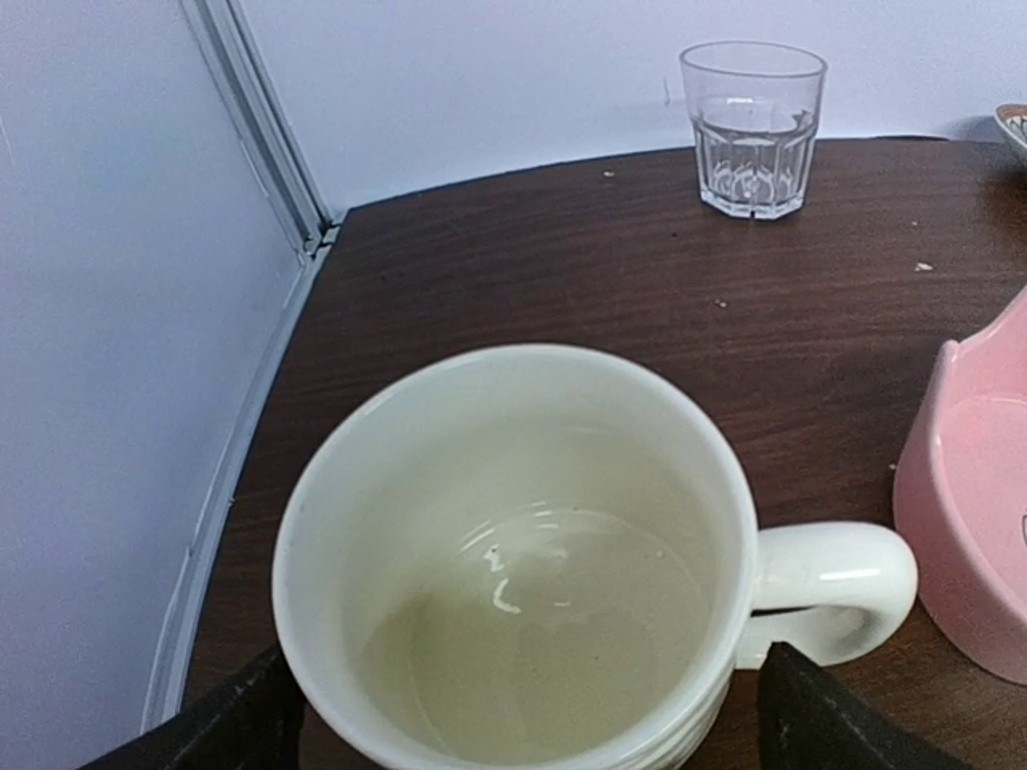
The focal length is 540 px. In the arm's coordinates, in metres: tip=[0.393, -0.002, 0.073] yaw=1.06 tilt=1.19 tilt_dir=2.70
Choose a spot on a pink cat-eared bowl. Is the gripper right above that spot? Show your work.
Pink cat-eared bowl: pixel (960, 474)
Spot straight below the gripper: (568, 724)
Offset right in the picture: about 0.145 m
Offset up in the picture: about 0.060 m
Picture right, in the arm's axes = (cos(yaw), sin(yaw)) = (cos(1.06), sin(1.06)) = (0.489, 0.872)
Picture up, in the arm's axes = (-sin(yaw), cos(yaw)) = (-0.872, 0.489)
Move = offset right * picture right + offset up * picture up = 0.145 * (0.489, 0.872) + 0.060 * (-0.872, 0.489) = (0.019, 0.156) m
Target = tip + move = (0.393, -0.002) + (0.019, 0.156) = (0.412, 0.154) m
Length of the move = sqrt(0.019^2 + 0.156^2) = 0.157 m
Lined up (within 0.02 m)? 0.157 >= 0.02, so no
